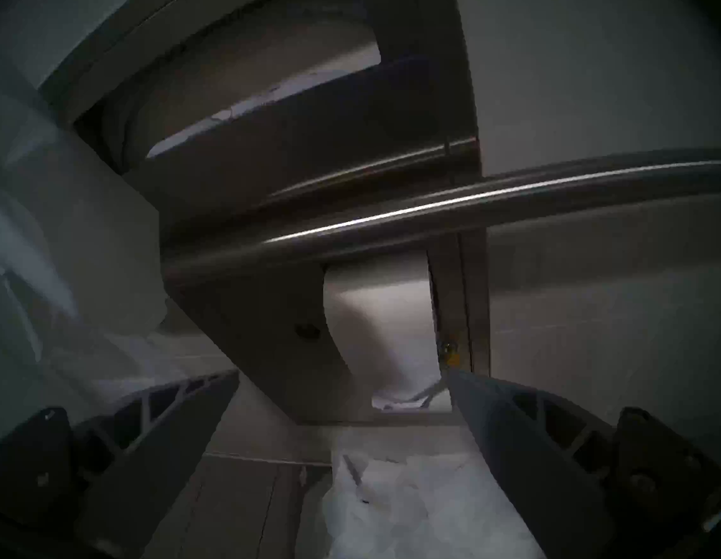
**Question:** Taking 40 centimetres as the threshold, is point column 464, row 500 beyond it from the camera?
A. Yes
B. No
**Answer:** A

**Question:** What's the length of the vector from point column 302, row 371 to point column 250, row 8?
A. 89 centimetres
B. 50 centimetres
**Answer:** B

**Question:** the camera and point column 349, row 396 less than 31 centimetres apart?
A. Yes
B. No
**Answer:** B

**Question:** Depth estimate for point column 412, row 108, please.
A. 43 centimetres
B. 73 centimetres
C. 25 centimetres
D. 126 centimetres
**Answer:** C

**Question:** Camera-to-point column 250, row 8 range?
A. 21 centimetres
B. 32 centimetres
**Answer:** A

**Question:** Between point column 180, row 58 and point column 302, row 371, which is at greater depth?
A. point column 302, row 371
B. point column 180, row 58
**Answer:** A

